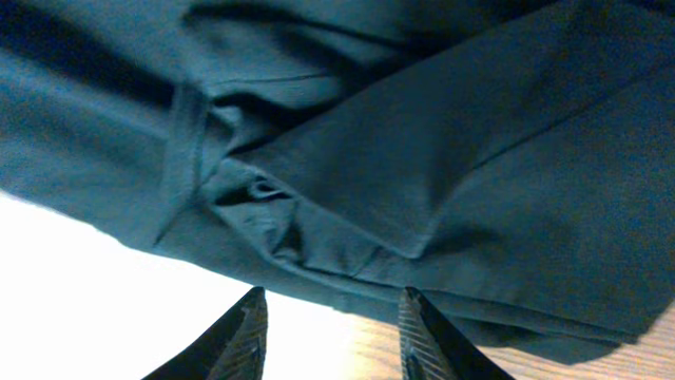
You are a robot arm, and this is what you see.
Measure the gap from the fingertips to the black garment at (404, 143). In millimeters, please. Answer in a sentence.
The black garment at (404, 143) sits 63 mm from the gripper's fingertips.
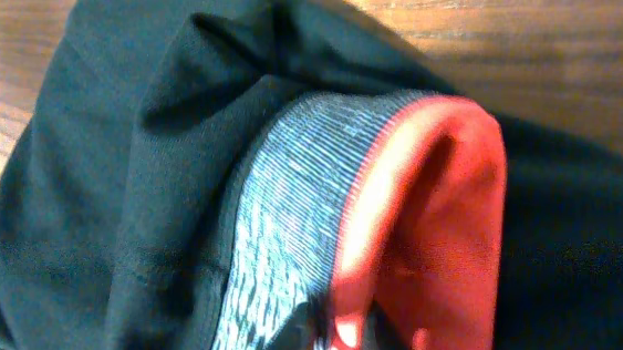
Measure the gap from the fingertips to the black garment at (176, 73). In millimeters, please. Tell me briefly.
The black garment sits 93 mm from the gripper's fingertips.
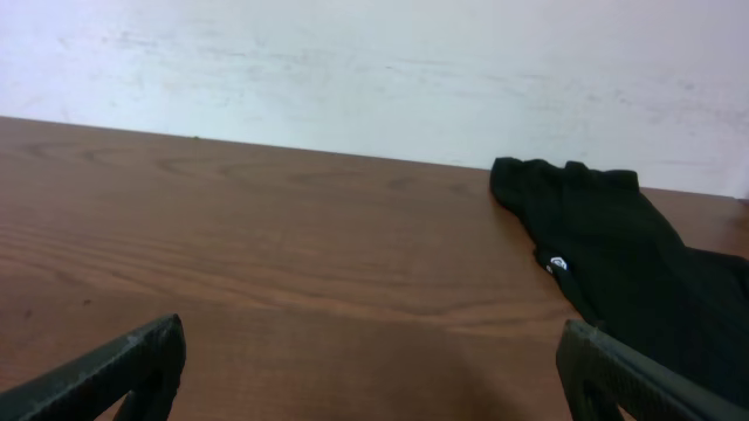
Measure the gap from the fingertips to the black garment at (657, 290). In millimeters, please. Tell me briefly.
The black garment sits 378 mm from the gripper's fingertips.
